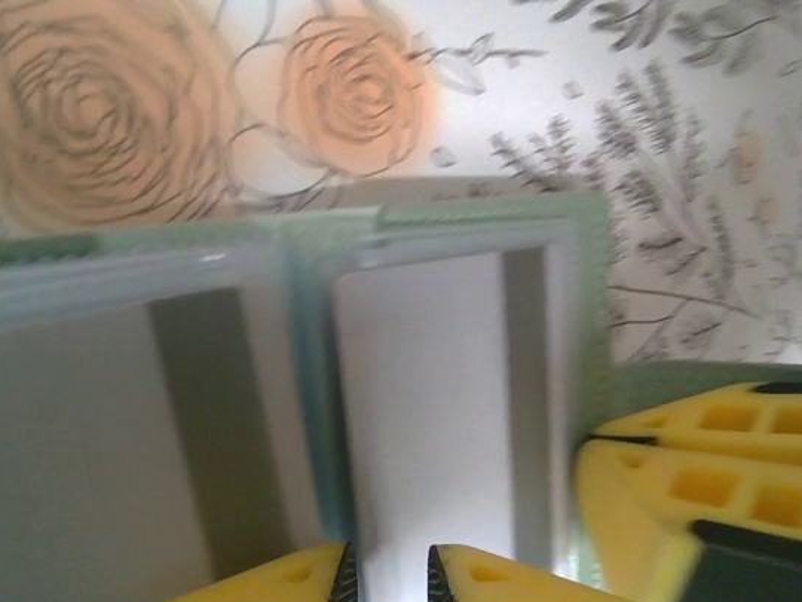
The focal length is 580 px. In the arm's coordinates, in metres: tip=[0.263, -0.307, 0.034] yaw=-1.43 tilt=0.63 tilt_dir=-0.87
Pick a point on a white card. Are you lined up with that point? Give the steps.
White card: pixel (422, 416)
Going straight down, the gripper lands at: (364, 547)
Gap right in the picture ~ 0.012 m
Gap up in the picture ~ 0.022 m
Picture right, in the arm's axes = (cos(yaw), sin(yaw)) = (cos(-1.43), sin(-1.43)) = (0.140, -0.990)
Picture up, in the arm's axes = (-sin(yaw), cos(yaw)) = (0.990, 0.140)
Move = gap right * picture right + gap up * picture up = 0.012 * (0.140, -0.990) + 0.022 * (0.990, 0.140) = (0.023, -0.009) m
New position = tip + move = (0.263, -0.307) + (0.023, -0.009) = (0.286, -0.316) m
Distance to move = sqrt(0.023**2 + (-0.009)**2) = 0.025 m
Lined up (within 0.02 m)? 0.025 >= 0.02, so no
